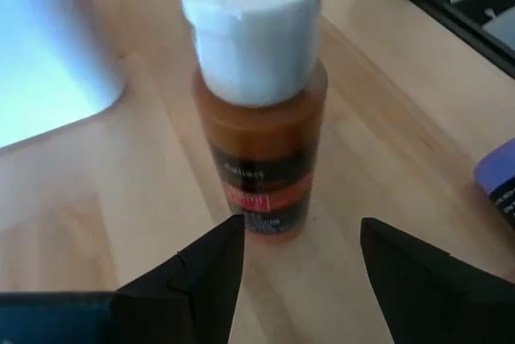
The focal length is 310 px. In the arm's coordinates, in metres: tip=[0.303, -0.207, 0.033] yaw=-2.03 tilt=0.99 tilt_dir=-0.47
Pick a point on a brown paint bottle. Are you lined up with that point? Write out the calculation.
Brown paint bottle: at (258, 143)
Where the gripper would land if lowered vertically: (304, 228)
Error right in the image ≈ -0.014 m
Error up in the image ≈ -0.003 m
Image right, in the arm's axes = (cos(yaw), sin(yaw)) = (cos(-2.03), sin(-2.03)) = (-0.443, -0.896)
Image up, in the arm's axes = (-sin(yaw), cos(yaw)) = (0.896, -0.443)
Move = error right × image right + error up × image up = -0.014 × (-0.443, -0.896) + (-0.003) × (0.896, -0.443) = (0.004, 0.014) m
Goal = tip + move = (0.303, -0.207) + (0.004, 0.014) = (0.307, -0.193) m
Distance to move = √(0.004² + 0.014²) = 0.015 m
Lined up (within 0.02 m)? 0.015 < 0.02, so yes
